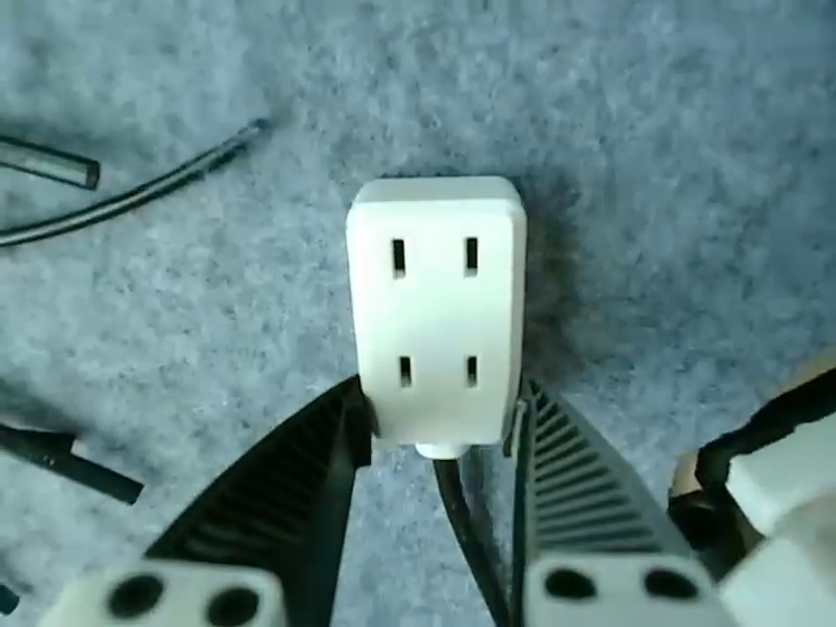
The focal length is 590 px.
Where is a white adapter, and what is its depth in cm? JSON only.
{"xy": [436, 244], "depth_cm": 9.9}
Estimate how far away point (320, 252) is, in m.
0.12
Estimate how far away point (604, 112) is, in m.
0.11
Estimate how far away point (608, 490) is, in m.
0.09
